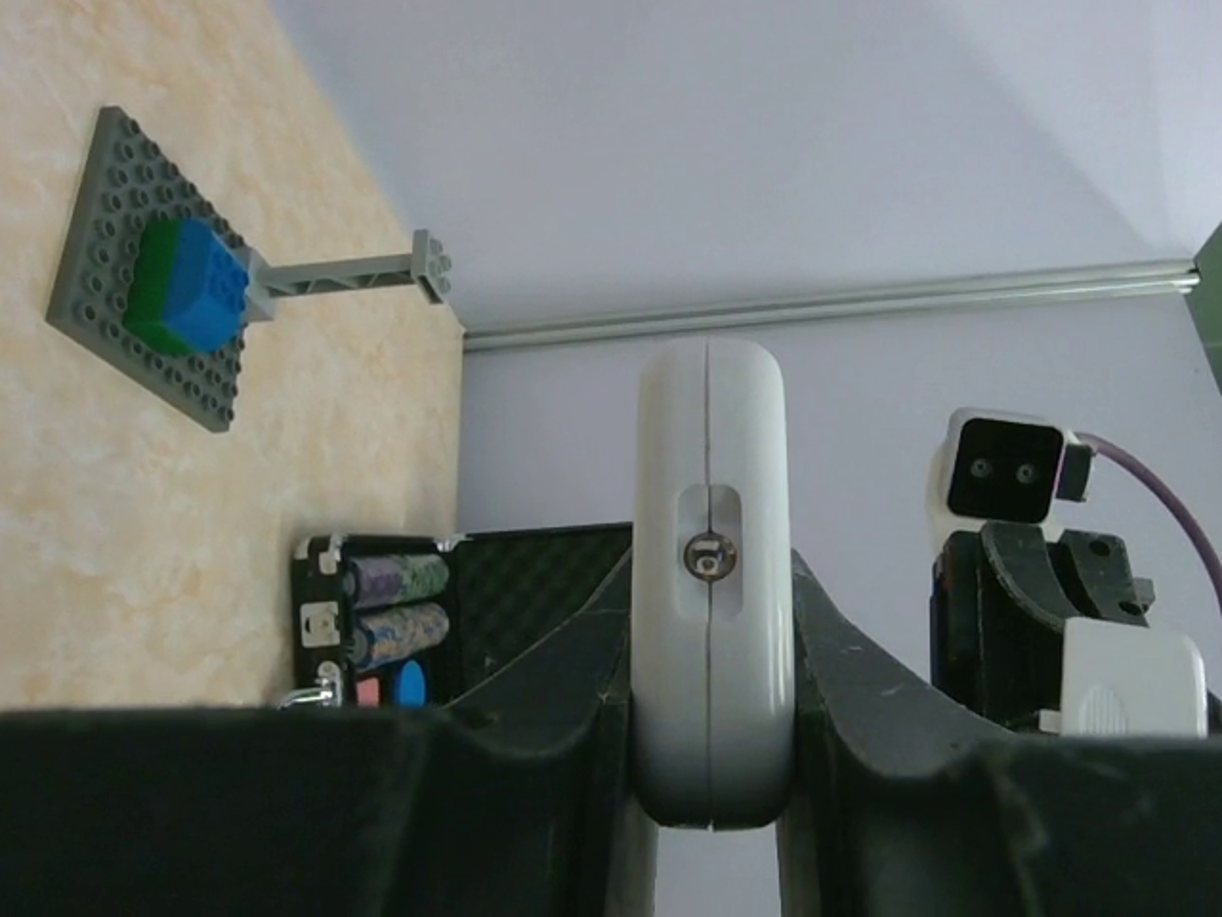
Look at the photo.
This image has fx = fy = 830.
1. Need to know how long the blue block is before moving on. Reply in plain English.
Measured along its longest side, the blue block is about 0.059 m.
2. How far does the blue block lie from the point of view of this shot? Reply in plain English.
The distance from the camera to the blue block comes out to 0.416 m.
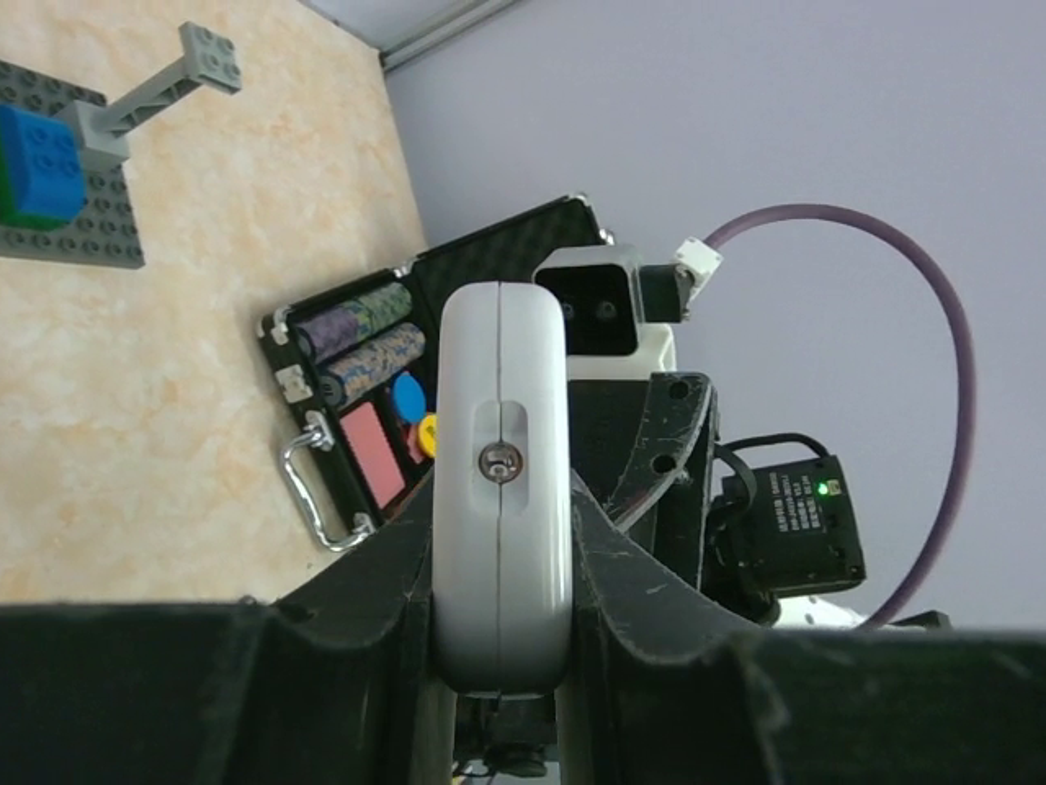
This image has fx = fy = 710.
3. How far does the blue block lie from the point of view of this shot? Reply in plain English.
The distance from the camera to the blue block comes out to 0.400 m.
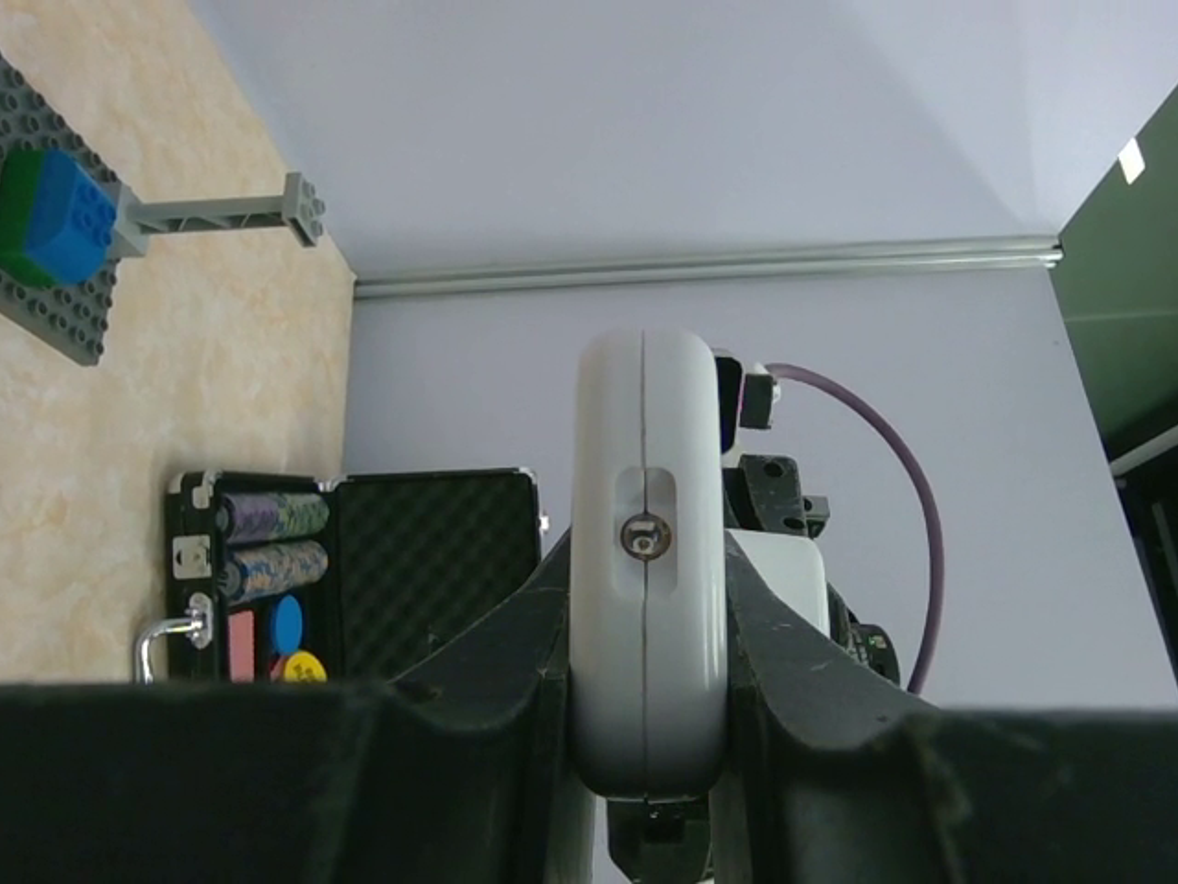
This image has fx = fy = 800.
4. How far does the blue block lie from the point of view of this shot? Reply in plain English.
The distance from the camera to the blue block comes out to 0.406 m.
